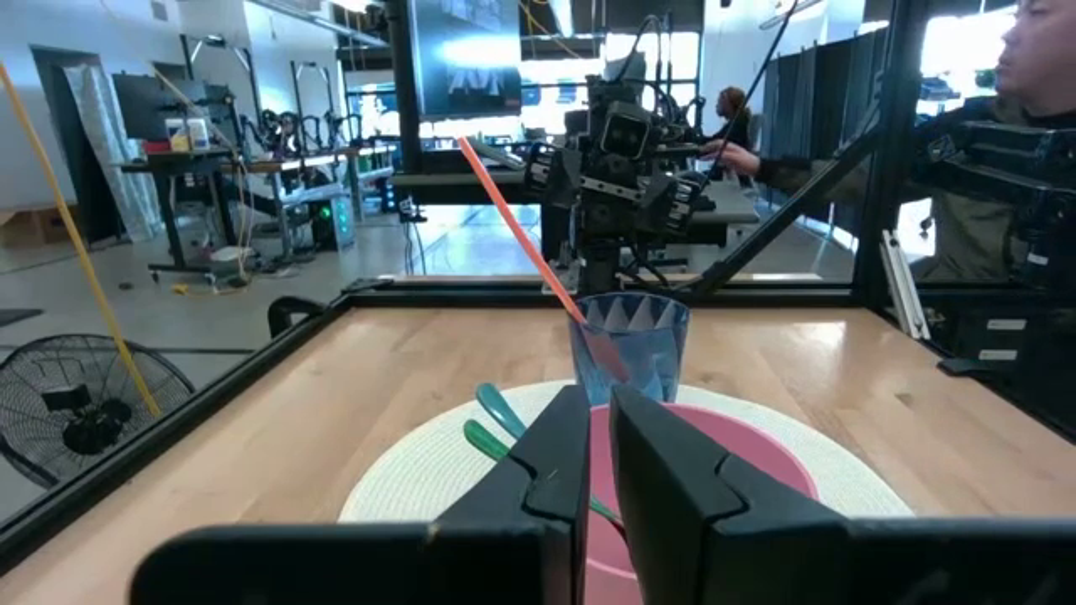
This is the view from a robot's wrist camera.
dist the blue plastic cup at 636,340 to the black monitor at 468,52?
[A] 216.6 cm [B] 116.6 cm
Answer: [B] 116.6 cm
